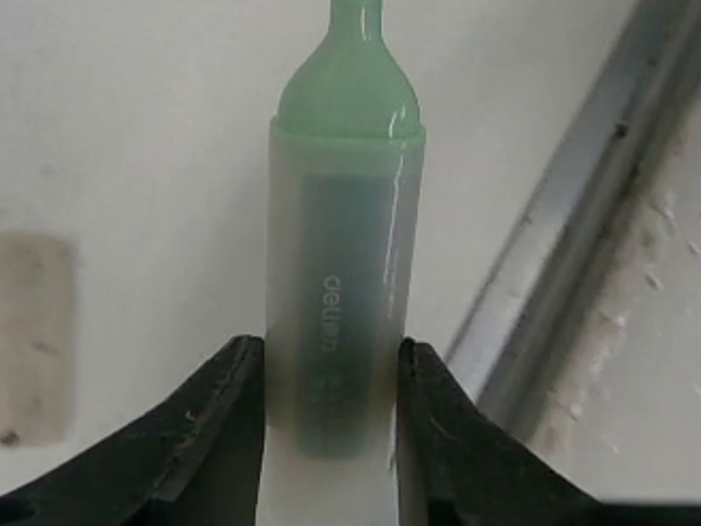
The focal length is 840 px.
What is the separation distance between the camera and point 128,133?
0.237 metres

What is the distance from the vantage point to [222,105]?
0.827 feet

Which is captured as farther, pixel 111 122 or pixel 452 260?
pixel 452 260

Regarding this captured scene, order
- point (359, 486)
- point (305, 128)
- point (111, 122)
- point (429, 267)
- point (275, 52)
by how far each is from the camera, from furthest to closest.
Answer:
1. point (429, 267)
2. point (275, 52)
3. point (111, 122)
4. point (359, 486)
5. point (305, 128)

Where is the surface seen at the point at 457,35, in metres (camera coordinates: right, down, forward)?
(0.038, -0.082, 0.300)

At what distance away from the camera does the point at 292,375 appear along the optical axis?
14.0 centimetres

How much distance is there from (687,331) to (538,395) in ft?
0.280

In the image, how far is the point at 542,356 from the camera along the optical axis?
1.116 ft

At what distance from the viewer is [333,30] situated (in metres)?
0.121

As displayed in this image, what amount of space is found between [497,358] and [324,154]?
0.226 m

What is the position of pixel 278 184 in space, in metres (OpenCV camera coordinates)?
(-0.011, -0.012, 0.131)

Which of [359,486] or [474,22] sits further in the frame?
[474,22]

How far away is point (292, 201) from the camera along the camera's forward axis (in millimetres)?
129

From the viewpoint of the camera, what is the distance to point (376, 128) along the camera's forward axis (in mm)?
122

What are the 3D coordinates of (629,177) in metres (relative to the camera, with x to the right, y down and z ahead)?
(0.125, -0.038, 0.370)

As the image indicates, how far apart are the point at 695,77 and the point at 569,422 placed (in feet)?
0.578

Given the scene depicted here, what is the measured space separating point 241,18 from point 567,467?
20.8cm

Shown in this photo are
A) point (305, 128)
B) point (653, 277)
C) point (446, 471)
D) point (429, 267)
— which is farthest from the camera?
point (653, 277)

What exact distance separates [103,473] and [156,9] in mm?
185

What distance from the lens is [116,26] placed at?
0.772 feet

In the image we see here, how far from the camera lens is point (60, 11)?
227mm

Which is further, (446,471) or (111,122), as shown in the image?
(111,122)

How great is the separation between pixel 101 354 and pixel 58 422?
2.3cm
